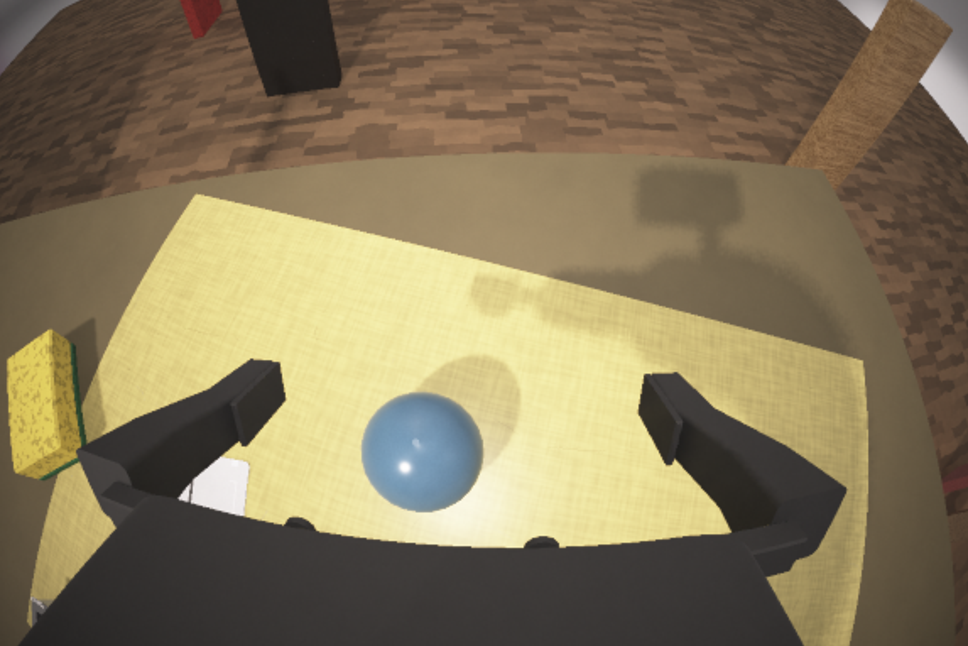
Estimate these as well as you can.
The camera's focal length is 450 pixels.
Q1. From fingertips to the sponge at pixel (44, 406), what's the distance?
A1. Around 0.286 meters, I'd say.

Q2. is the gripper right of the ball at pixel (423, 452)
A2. yes

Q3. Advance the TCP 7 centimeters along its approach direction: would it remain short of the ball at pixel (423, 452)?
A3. no

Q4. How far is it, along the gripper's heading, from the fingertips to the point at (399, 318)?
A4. 0.136 meters in the pointing direction.

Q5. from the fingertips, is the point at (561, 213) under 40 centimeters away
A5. yes

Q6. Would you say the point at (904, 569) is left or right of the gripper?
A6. right

